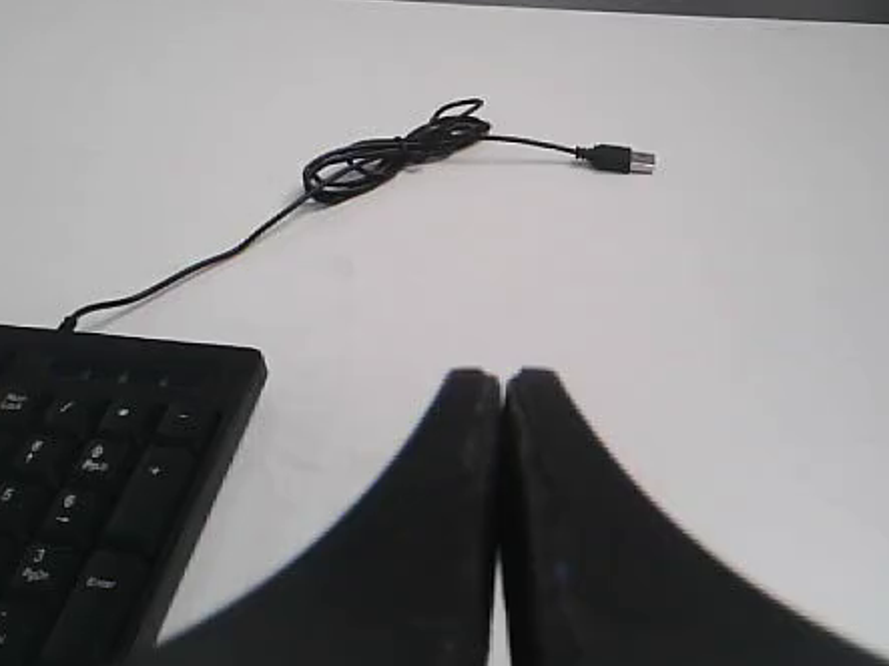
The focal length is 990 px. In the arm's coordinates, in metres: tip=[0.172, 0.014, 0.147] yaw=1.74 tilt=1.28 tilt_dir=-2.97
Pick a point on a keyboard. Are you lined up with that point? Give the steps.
Keyboard: pixel (31, 498)
Spot straight below the gripper: below the picture
Error right in the picture ≈ -0.131 m
Error up in the picture ≈ 0.108 m
Picture right, in the arm's axes = (cos(yaw), sin(yaw)) = (cos(1.74), sin(1.74)) = (-0.168, 0.986)
Picture up, in the arm's axes = (-sin(yaw), cos(yaw)) = (-0.986, -0.168)
Move = error right × picture right + error up × picture up = -0.131 × (-0.168, 0.986) + 0.108 × (-0.986, -0.168) = (-0.084, -0.147) m
Target = tip + move = (0.172, 0.014) + (-0.084, -0.147) = (0.088, -0.133) m
Distance to move = √((-0.084)² + (-0.147)²) = 0.169 m
Lined up (within 0.02 m)? 0.169 ≥ 0.02, so no
